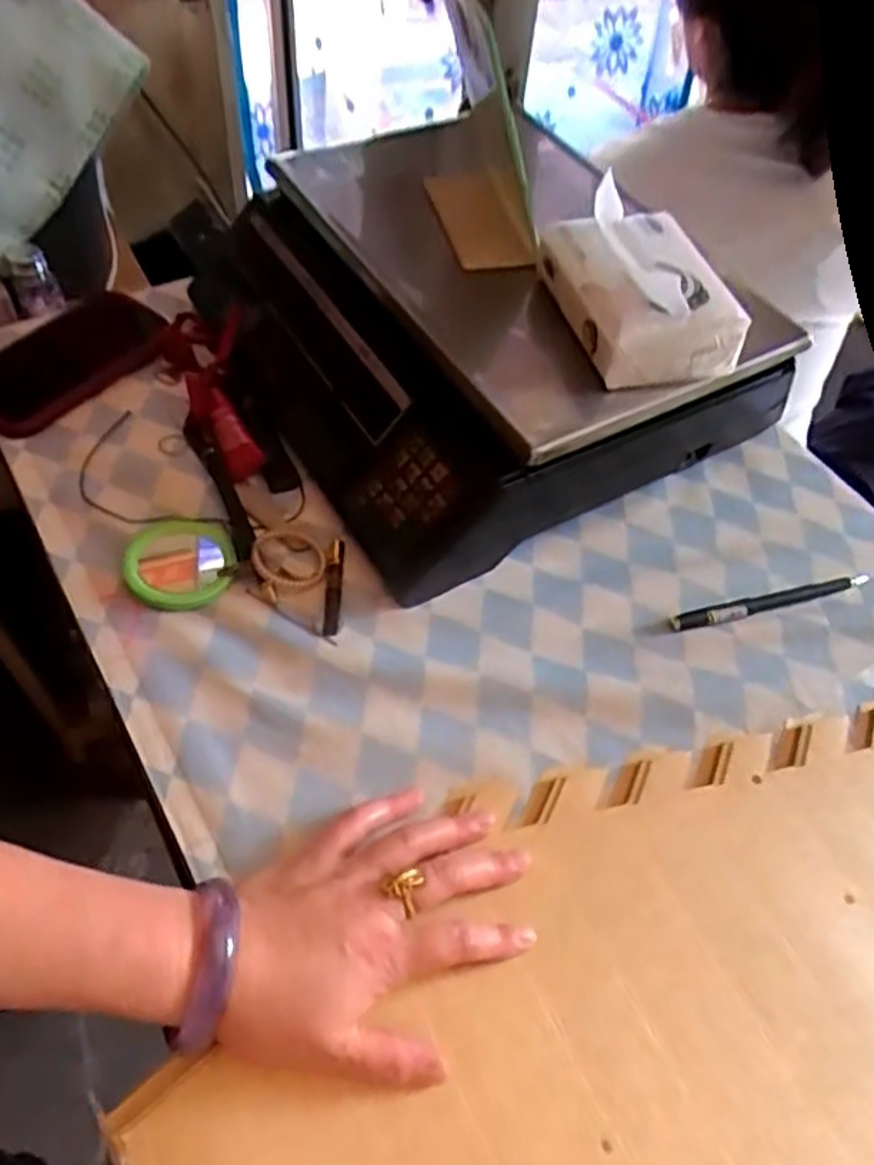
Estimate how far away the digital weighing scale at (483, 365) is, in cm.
61.3
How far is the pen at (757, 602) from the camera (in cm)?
53.7
